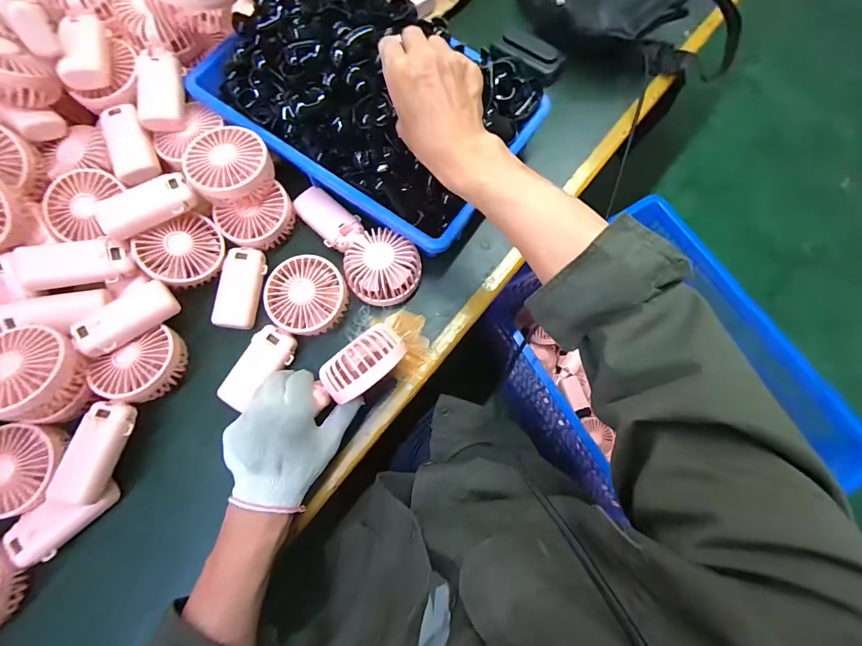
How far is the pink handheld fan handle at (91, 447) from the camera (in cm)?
37.7
